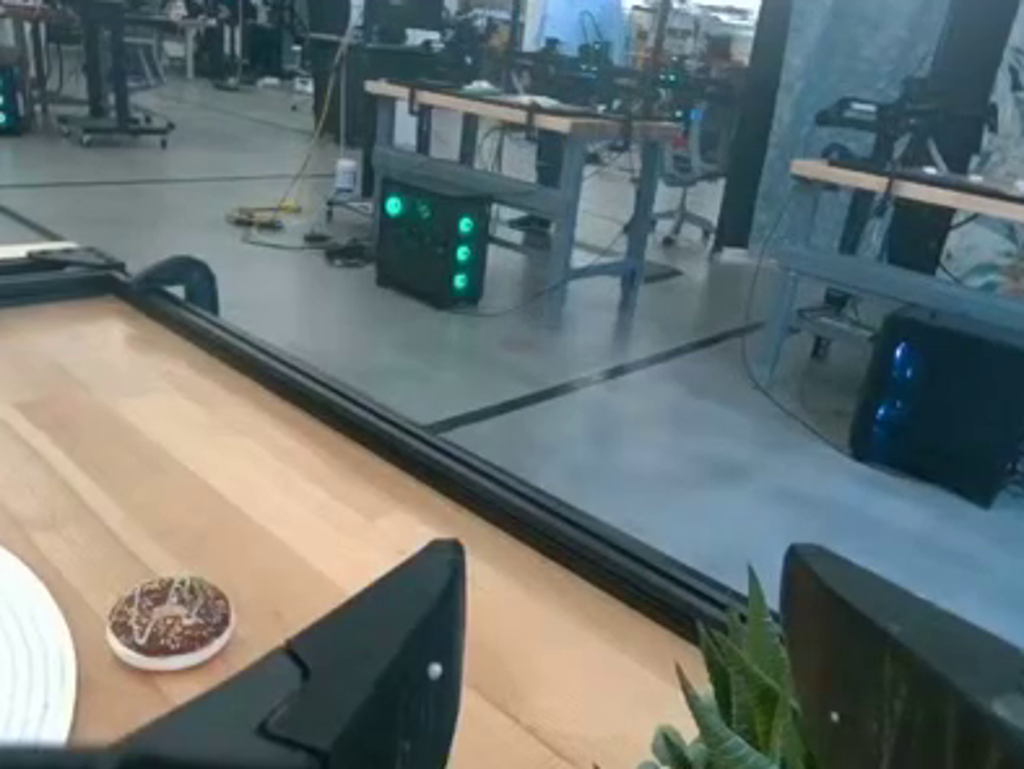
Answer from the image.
the mini brown donut at pixel [172, 617] grasp width: 4.9 centimeters.
the mini brown donut at pixel [172, 617] range from camera: 34.7 centimeters.
